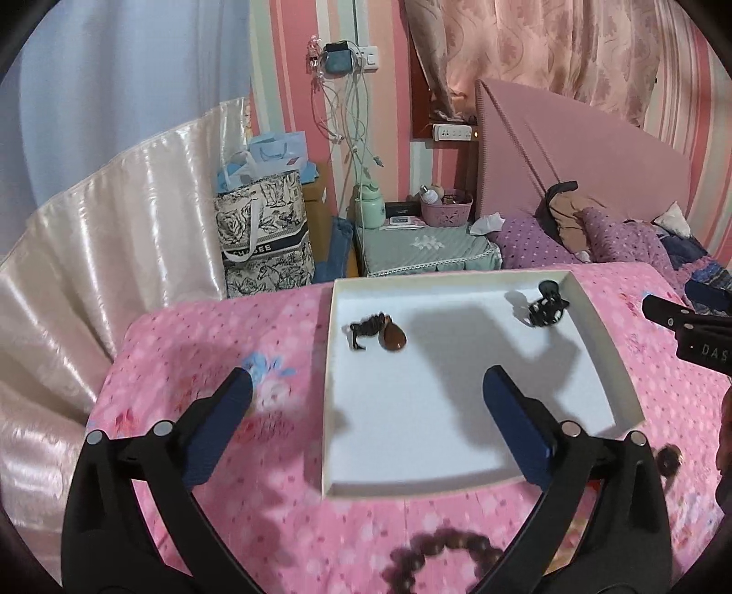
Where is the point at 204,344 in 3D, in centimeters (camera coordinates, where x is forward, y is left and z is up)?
(30.9, 20.3, -6.6)

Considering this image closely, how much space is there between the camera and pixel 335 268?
0.887m

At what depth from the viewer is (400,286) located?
0.343 metres

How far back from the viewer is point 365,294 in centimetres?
34.9

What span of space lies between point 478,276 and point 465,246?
654mm

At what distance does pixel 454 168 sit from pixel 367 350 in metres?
0.968

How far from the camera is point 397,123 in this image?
2.872 feet

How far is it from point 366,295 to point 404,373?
0.369ft

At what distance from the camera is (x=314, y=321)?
33.1 centimetres

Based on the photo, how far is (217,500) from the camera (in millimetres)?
176

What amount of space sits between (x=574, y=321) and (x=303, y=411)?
1.163ft

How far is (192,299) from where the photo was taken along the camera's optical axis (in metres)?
0.491

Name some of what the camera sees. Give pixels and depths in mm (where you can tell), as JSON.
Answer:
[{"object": "white tray", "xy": [461, 485], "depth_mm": 193}, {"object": "black cord", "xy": [370, 326]}, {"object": "brown bead bracelet", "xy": [438, 555]}]

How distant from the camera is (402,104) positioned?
827 mm

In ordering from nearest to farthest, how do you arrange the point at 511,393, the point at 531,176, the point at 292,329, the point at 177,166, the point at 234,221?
the point at 511,393, the point at 292,329, the point at 177,166, the point at 234,221, the point at 531,176

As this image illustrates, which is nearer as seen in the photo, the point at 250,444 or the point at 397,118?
the point at 250,444

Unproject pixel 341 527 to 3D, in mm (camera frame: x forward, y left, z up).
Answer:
(173, 20, -196)

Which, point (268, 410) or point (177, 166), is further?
point (177, 166)
